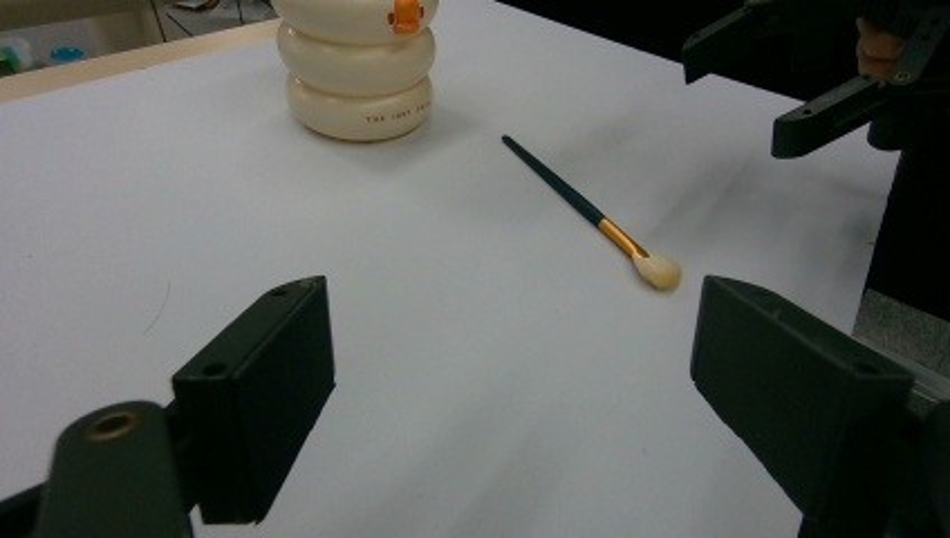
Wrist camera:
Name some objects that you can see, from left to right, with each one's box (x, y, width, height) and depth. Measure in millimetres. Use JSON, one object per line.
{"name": "cream ringed container", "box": [273, 0, 164, 141], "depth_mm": 292}
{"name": "makeup brush", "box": [502, 134, 179, 155], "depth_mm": 257}

